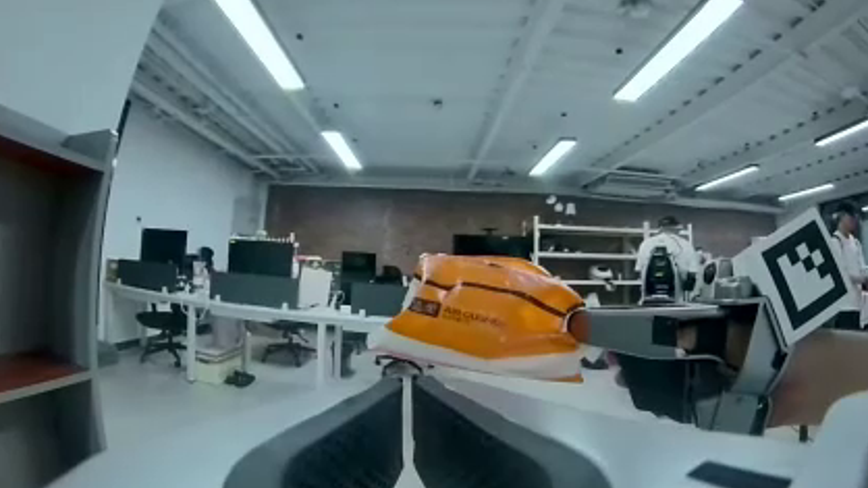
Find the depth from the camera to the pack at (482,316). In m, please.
From the lens, the pack at (482,316) is about 0.195 meters away.

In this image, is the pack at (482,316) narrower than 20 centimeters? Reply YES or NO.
YES

